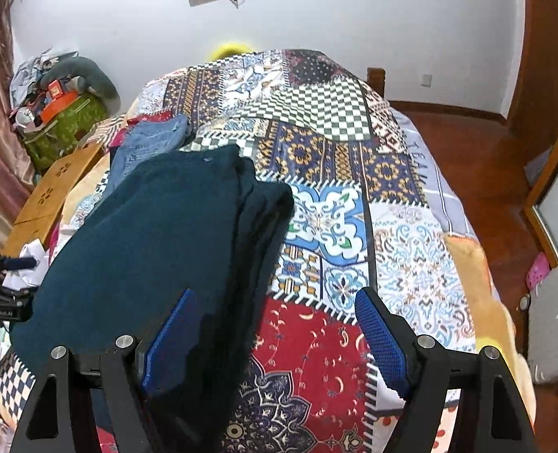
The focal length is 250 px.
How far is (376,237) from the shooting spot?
0.939 feet

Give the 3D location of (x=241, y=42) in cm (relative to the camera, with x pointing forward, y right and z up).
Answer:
(117.2, -21.6, 108.4)

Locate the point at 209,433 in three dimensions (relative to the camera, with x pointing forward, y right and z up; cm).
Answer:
(11.3, -4.3, -13.1)

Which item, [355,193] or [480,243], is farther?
[480,243]

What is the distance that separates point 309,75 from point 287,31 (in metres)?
0.933

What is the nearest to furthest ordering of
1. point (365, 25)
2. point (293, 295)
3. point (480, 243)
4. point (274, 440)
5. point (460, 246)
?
point (274, 440) < point (293, 295) < point (460, 246) < point (480, 243) < point (365, 25)

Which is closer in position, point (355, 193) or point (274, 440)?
point (274, 440)

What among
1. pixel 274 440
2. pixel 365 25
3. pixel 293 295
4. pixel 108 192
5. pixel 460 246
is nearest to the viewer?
pixel 274 440

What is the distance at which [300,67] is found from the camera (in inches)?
22.44

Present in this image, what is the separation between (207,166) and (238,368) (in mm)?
210

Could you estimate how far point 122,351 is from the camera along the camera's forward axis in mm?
61

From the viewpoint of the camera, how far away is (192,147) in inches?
14.82

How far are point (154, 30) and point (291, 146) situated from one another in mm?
1443

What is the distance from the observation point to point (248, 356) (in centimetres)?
17.2

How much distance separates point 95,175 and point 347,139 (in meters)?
0.629

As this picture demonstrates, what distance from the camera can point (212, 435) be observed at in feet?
0.374

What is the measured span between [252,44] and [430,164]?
1.320 metres

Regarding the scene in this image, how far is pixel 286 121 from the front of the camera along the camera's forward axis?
1.394ft

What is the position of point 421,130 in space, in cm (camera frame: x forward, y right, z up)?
(133.9, 92.0, 61.6)

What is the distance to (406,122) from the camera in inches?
18.18

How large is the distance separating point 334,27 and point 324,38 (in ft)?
0.338

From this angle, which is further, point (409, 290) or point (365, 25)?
point (365, 25)

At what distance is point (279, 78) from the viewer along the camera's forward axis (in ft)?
1.908
